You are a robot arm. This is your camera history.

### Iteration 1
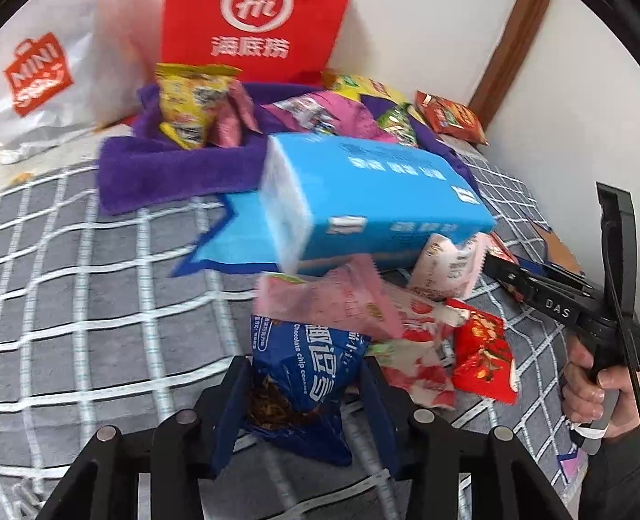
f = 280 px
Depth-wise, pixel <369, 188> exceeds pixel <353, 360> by 0.044 m.
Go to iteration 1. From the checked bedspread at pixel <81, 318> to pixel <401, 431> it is 0.161 m.

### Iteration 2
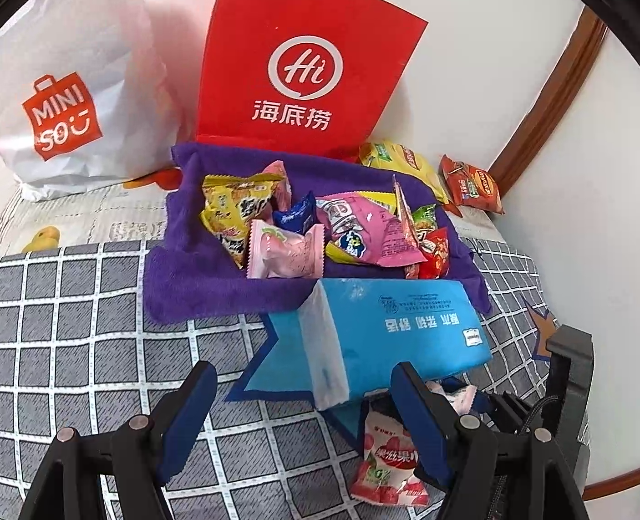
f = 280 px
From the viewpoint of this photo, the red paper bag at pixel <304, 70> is 0.267 m away.
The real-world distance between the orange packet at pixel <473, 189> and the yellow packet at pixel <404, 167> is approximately 0.209 m.
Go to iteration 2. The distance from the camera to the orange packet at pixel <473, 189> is 0.528 m.
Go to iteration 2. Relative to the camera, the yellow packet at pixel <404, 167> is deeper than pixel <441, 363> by 0.254 m.
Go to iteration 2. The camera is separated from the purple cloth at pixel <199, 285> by 0.182 m.
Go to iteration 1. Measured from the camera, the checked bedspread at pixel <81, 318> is 0.110 m away.
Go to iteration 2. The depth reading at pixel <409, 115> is 0.464 m.
